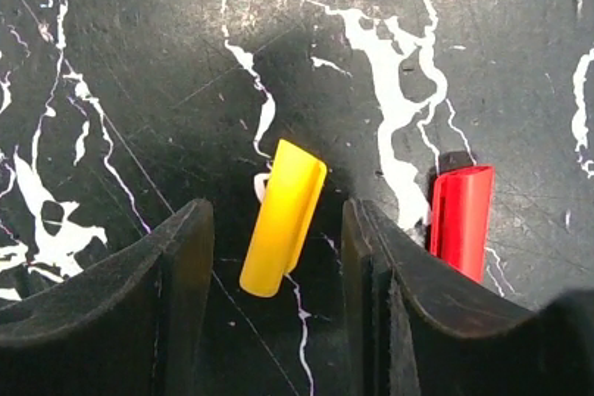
Q: Need the yellow cap near (299, 175)'s length. Tell me briefly.
A: Around 4.0 cm, longest side.
Q: What's the yellow cap near (299, 175)'s width? Tell me briefly.
A: roughly 1.4 cm
Q: How far away from the viewer does the yellow cap near (299, 175) sit? Answer in a sentence.
A: The yellow cap near (299, 175) sits about 14.9 cm away.
Q: Measure the straight-line distance from the yellow cap near (299, 175) to the red cap near (462, 190). Tell me briefly.
A: 4.3 cm or so.
